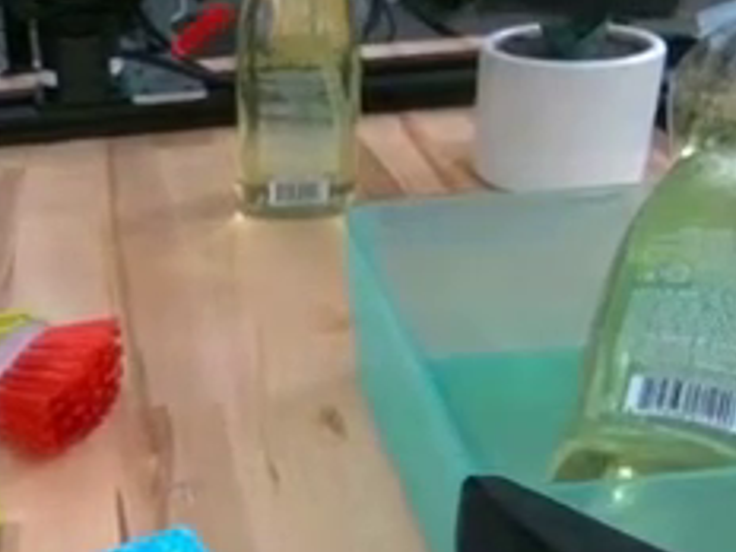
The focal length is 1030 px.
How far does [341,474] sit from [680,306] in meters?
0.13

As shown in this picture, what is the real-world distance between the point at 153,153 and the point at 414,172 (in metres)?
0.17

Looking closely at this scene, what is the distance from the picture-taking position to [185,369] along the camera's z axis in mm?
432

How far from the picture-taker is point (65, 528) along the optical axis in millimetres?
334

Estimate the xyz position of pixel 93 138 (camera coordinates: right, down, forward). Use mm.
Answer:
(-190, -96, 701)

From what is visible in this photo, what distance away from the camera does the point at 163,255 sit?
1.755ft

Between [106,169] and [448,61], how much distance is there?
0.930 feet

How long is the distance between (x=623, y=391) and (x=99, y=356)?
18.9 centimetres

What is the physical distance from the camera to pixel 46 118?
0.69 meters

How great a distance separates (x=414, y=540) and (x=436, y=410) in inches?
2.57

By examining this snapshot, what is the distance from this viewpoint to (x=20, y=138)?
688 millimetres

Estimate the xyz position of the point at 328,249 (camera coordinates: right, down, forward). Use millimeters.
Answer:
(-23, -13, 547)

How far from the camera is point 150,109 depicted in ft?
2.31

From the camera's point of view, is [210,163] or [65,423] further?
[210,163]

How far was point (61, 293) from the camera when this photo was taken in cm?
49.3

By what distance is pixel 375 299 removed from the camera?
36.6 cm

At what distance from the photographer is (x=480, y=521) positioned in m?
0.10

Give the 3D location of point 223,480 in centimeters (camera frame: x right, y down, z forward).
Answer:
(-5.2, 7.3, 36.4)

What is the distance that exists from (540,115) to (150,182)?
0.23m
